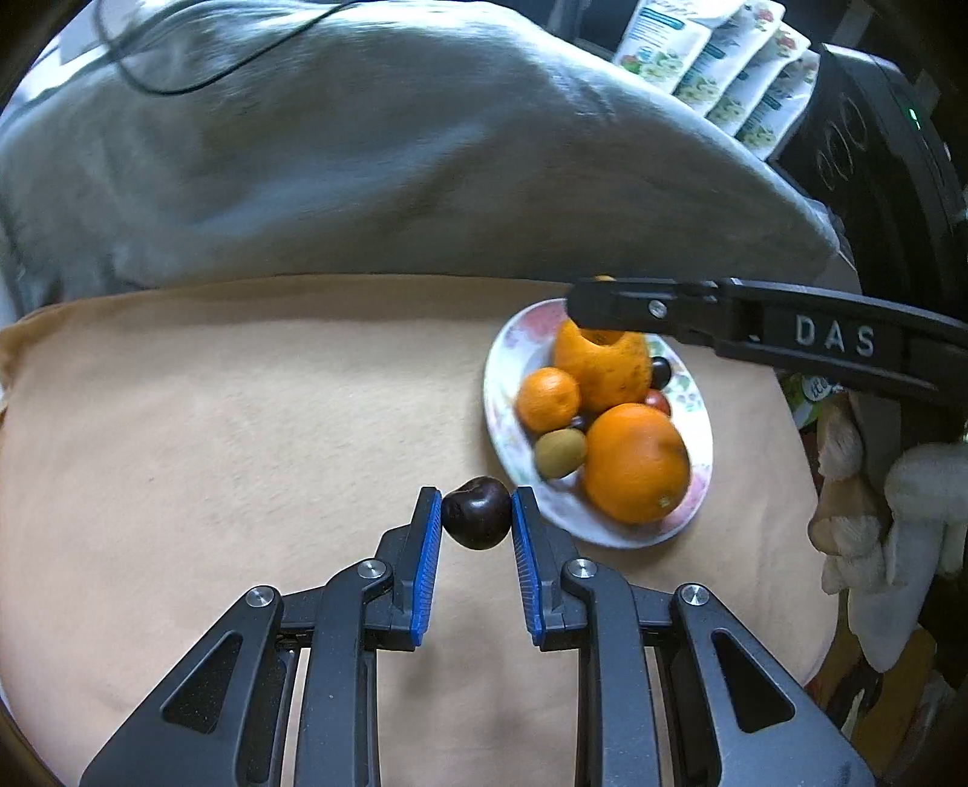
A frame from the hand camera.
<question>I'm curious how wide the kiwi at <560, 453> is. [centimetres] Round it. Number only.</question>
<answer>3</answer>
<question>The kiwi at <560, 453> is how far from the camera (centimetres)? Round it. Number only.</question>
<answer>19</answer>
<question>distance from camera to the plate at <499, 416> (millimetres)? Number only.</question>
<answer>204</answer>
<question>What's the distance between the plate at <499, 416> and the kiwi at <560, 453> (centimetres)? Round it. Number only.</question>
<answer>4</answer>
